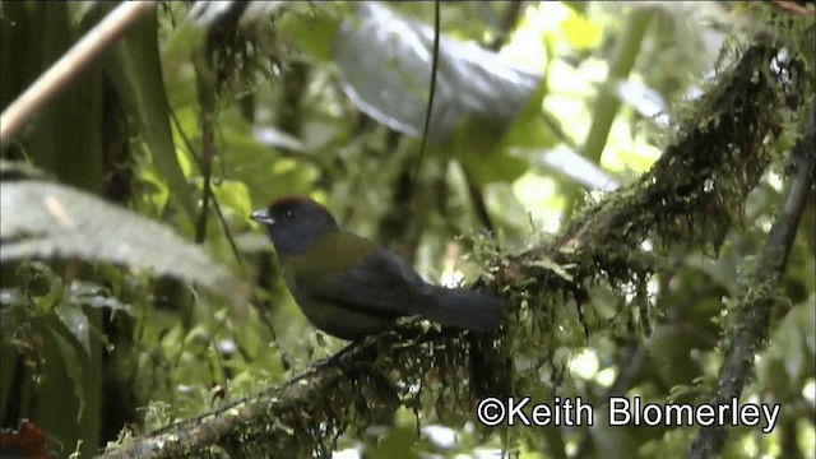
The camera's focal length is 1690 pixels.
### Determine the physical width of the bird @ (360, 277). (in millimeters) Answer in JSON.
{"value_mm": 54}

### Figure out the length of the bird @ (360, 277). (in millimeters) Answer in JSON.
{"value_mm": 142}

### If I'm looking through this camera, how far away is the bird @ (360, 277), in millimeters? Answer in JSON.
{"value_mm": 917}

